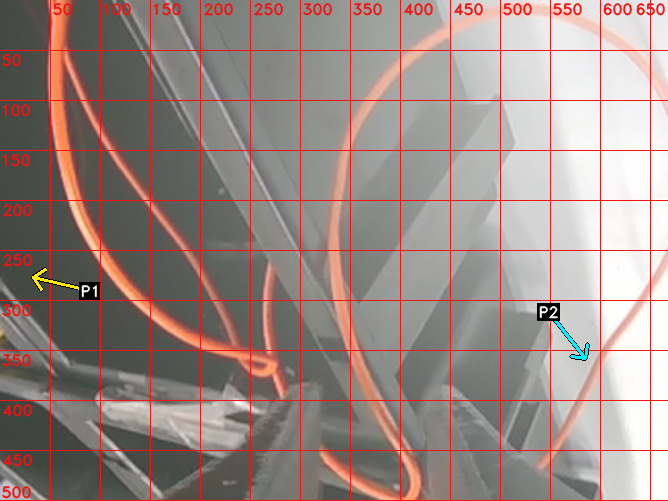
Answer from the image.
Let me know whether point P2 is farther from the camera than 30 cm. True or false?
False.
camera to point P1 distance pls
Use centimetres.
Roughly 21.4 cm.
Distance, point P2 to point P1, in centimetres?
Roughly 15.9 cm.
